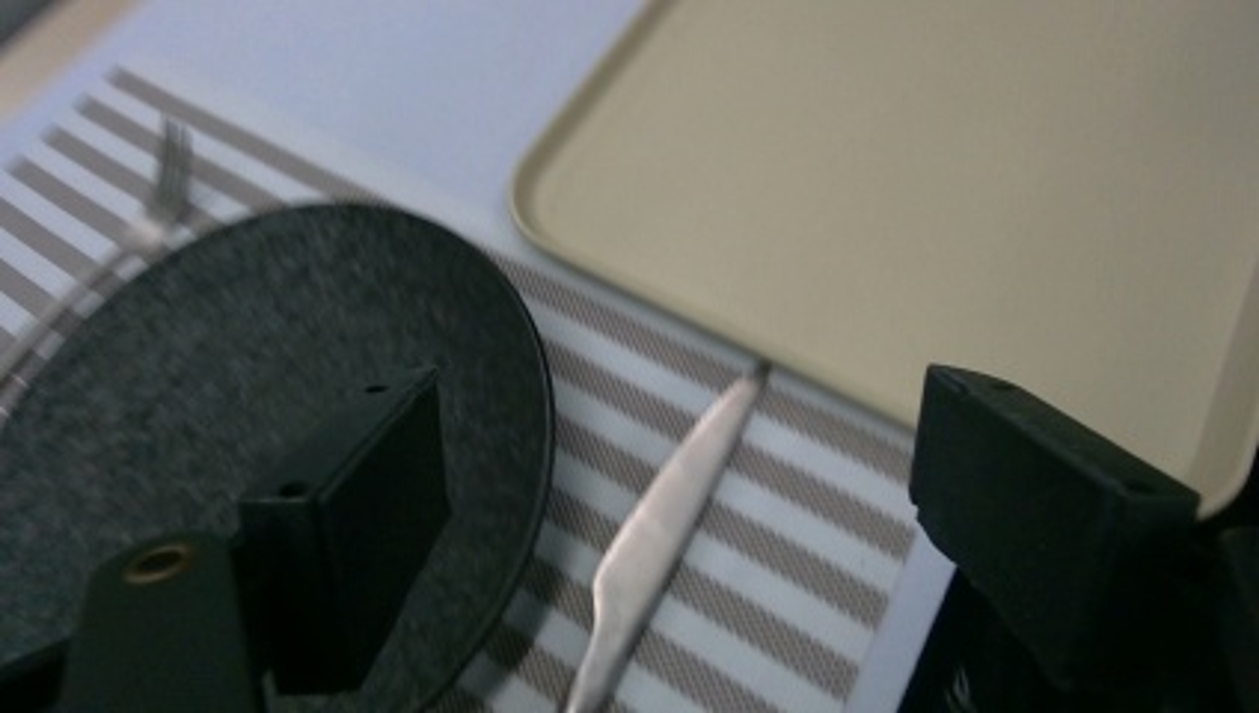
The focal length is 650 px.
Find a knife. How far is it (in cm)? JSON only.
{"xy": [654, 536], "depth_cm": 21.3}
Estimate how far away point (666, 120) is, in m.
0.28
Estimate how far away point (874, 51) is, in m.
0.28
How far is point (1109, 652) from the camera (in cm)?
6.7
